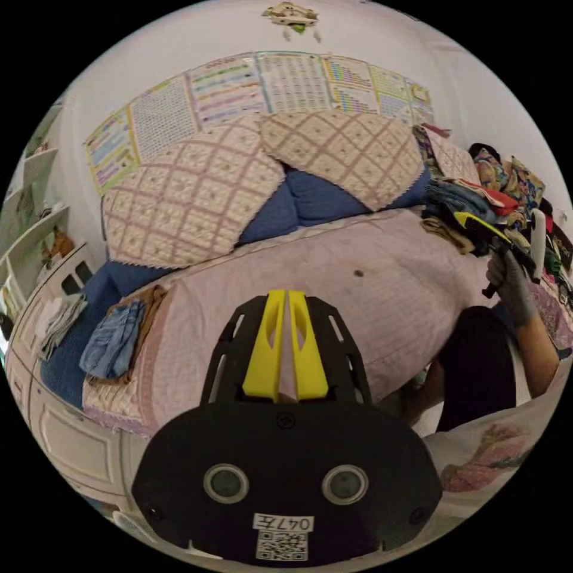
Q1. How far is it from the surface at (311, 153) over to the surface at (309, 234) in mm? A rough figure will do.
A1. 485 millimeters.

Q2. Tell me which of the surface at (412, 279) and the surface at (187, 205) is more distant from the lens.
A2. The surface at (187, 205).

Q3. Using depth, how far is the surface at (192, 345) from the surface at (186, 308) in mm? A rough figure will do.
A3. 194 millimeters.

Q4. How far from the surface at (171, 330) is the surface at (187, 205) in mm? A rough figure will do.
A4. 623 millimeters.

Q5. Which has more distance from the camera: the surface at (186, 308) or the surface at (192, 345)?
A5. The surface at (186, 308).

